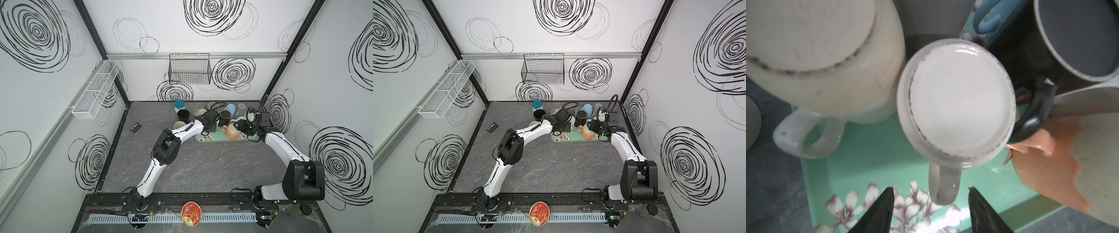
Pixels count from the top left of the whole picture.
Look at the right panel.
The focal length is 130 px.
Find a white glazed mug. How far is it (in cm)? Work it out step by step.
Position in the image: (955, 101)
Opposite edges: (930, 43), (982, 164)
Span in pixels = sqrt((982 - 930)^2 + (164 - 43)^2) = 132 px
True span ≈ 7.9 cm
Distance = focal length * true span / span in pixels = 130 * 7.9 / 132 = 7.8 cm
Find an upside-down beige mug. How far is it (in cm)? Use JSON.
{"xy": [826, 61], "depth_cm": 5.8}
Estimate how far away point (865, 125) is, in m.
0.15
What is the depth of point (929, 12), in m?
0.10
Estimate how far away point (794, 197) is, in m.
0.13
